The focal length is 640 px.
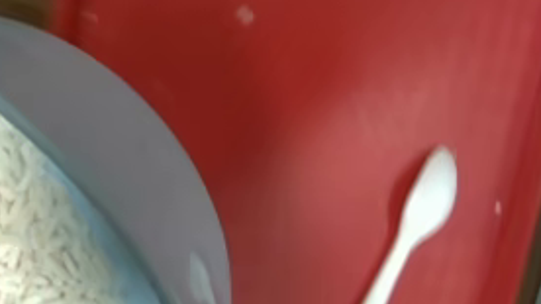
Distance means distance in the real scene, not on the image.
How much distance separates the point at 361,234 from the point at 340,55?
0.311 feet

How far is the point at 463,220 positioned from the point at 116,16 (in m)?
0.236

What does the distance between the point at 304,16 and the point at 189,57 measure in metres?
0.059

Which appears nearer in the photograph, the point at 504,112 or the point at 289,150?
the point at 289,150

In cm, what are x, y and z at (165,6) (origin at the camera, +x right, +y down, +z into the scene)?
(-4.2, -5.8, 25.0)

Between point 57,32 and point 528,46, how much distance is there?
268mm

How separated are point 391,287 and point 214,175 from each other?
0.130m

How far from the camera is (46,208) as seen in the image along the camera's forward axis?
0.116m

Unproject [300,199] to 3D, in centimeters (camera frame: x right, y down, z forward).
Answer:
(1.4, 2.2, 30.8)

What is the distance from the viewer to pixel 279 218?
0.999ft

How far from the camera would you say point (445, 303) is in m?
0.384

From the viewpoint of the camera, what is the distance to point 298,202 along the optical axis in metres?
0.308

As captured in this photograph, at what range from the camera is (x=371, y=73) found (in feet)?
1.031

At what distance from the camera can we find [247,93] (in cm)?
27.9

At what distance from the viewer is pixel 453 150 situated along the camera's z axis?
359 millimetres

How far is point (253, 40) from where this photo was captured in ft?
0.903

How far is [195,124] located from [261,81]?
0.120 ft

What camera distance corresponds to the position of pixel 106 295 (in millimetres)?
119

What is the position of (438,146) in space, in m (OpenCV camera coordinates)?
(0.089, -0.003, 0.351)
